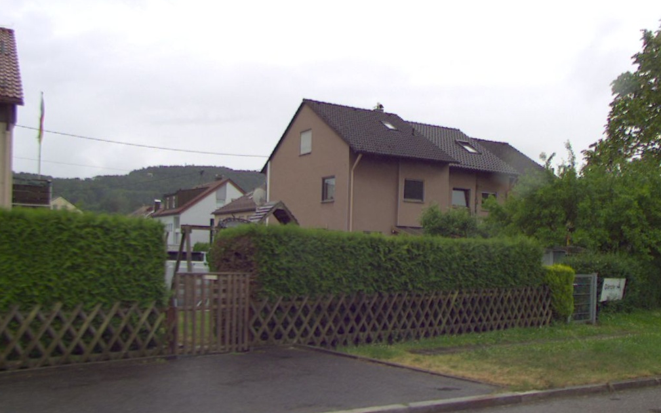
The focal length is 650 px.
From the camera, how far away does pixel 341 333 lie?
9682 mm

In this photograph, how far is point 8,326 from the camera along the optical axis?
6.79 meters

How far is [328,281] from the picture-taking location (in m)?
9.46

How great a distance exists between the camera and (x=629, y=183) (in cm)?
1819

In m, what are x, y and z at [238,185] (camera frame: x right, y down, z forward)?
(-9.97, -2.15, 71.29)

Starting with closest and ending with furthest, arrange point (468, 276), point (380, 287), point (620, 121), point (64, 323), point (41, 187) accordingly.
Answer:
1. point (64, 323)
2. point (380, 287)
3. point (468, 276)
4. point (41, 187)
5. point (620, 121)

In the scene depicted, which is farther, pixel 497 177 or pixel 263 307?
pixel 497 177

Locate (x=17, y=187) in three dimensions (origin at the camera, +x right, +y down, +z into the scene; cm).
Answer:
(-1060, -58, 2233)

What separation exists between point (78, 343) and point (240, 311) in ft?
6.94

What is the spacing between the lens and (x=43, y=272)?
697 cm

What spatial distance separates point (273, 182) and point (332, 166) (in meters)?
7.23

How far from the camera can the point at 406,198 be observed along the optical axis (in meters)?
33.1

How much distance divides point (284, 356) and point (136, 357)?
1.83 meters

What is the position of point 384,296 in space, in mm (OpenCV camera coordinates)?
(841, 1356, 10049)

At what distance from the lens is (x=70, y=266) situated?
714 centimetres

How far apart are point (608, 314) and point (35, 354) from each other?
11.7 meters

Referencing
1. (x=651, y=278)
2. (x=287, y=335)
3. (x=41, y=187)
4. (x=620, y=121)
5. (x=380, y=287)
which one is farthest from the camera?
(x=620, y=121)

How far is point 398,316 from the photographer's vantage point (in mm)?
10149

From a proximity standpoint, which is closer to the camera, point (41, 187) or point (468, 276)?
point (468, 276)

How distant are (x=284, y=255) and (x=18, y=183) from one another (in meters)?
16.7

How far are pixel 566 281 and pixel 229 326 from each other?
7543 millimetres

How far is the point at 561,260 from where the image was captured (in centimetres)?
1467

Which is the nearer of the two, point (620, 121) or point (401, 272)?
point (401, 272)
